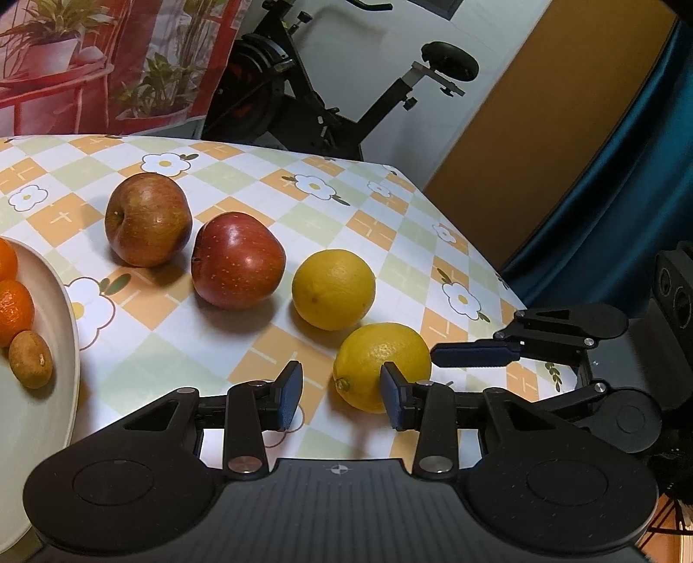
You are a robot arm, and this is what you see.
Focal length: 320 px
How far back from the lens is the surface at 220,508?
roughly 46 millimetres

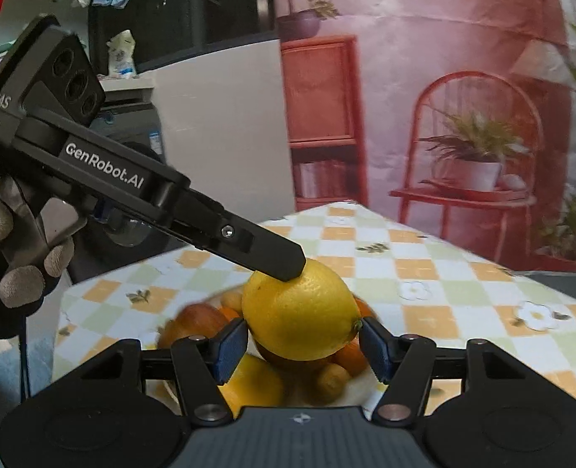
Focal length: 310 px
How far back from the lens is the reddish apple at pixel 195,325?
roughly 219 millimetres

